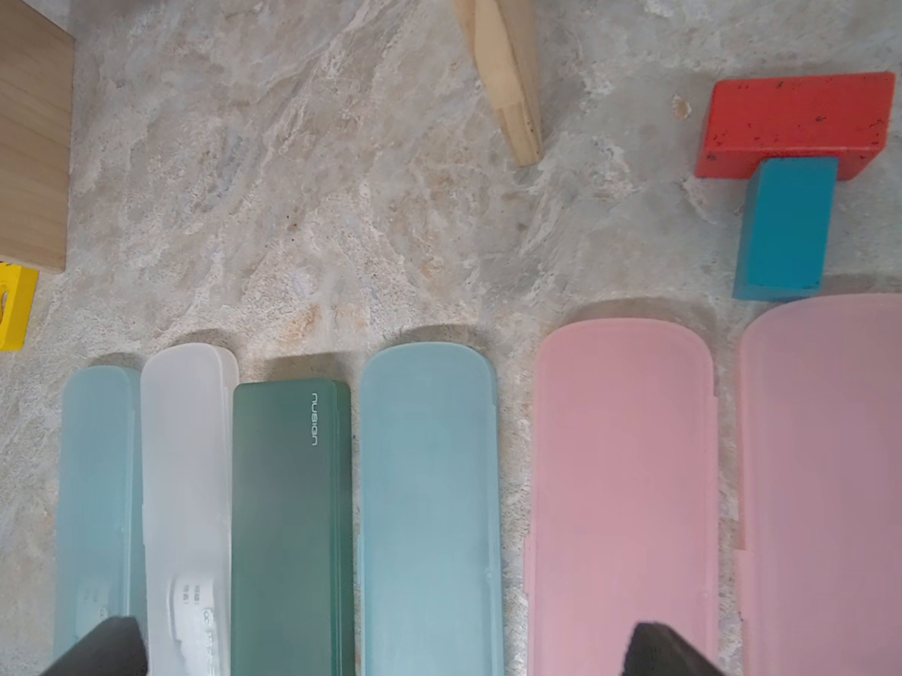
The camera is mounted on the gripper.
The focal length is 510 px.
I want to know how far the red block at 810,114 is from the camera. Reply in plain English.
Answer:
0.200 meters from the camera.
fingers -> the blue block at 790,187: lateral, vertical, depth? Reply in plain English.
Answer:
Should be 0.161 meters right, 0.050 meters up and 0.148 meters forward.
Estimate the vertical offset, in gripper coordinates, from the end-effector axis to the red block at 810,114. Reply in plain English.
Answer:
The up/down offset of the red block at 810,114 from the tool axis, in the gripper's own frame, is 0.075 meters up.
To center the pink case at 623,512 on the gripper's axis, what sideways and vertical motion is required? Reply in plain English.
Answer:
To center the pink case at 623,512 on the tool axis, the gripper moves 0.111 meters right and 0.084 meters down.
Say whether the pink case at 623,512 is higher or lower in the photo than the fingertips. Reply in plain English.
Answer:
In the photo, the pink case at 623,512 appears higher than the fingertips.
